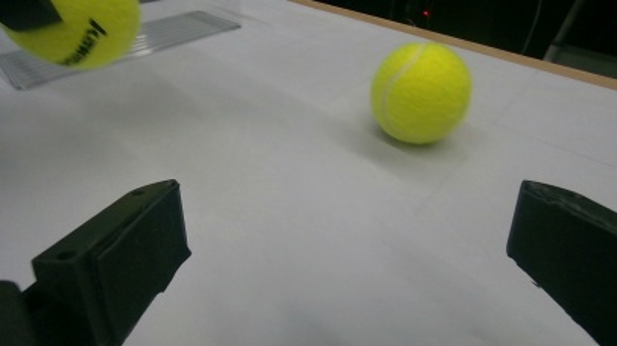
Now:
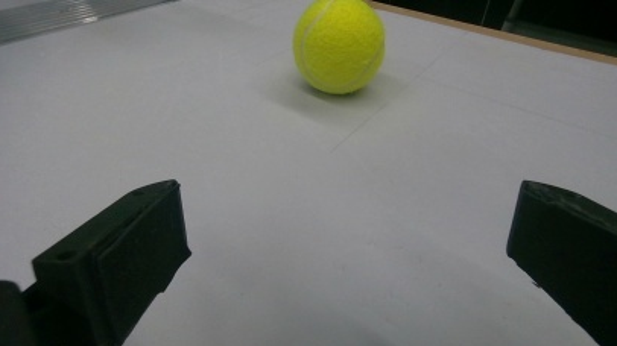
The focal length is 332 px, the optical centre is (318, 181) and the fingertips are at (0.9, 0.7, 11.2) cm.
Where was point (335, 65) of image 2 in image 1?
[420, 117]
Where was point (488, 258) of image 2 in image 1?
out of view
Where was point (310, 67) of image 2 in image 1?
[392, 117]
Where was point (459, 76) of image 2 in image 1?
[540, 125]
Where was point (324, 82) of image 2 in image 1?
[404, 133]
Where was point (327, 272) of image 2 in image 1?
out of view
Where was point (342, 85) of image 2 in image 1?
[423, 136]
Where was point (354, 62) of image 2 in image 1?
[441, 116]
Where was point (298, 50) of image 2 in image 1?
[379, 99]
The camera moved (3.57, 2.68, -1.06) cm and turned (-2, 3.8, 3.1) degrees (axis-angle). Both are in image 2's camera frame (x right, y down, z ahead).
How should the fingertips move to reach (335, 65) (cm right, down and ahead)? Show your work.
In image 1: (420, 117)
Lens distortion: small
Without the rotation = (420, 117) rotated by (2, -3.8, -3.1) degrees = (393, 101)
Shift in x = 393 − 335 = 58 px
Pixels from centre = 393 − 318 = 75 px
Depth = (focal length × move right − pixels from centre × move ahead) / shift = (332 × 3.57 − 75 × (-1.06)) / 58 = (1185.24 − (-79.5)) / 58 = 1264.74 / 58 = 21.8 cm
Right of the camera = (x − centre x) × depth / focal length = (335 − 318) × 21.8 / 332 = 1.1 cm
Down from the camera = (y − centre y) × depth / focal length = (65 − 181) × 21.8 / 332 = -7.6 cm
From the fingertips = (right, down, depth) − fingertips = (1.1, -7.6, 21.8) − (0.9, 0.7, 11.2) = (0.2, -8.3, 10.6) cm
Would closing now pinch that exact spot? no
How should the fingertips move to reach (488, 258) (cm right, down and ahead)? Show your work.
In image 1: out of view, so can't triangulate
Depth ≈ 15.0 cm
Right of the camera = (x − centre x) × depth / focal length = (488 − 318) × 15.0 / 332 = 7.7 cm
Down from the camera = (y − centre y) × depth / focal length = (258 − 181) × 15.0 / 332 = 3.5 cm
From the fingertips = (right, down, depth) − fingertips = (7.7, 3.5, 15.0) − (0.9, 0.7, 11.2) = (6.8, 2.8, 3.8) cm
Would closing now pinch that exact spot? no
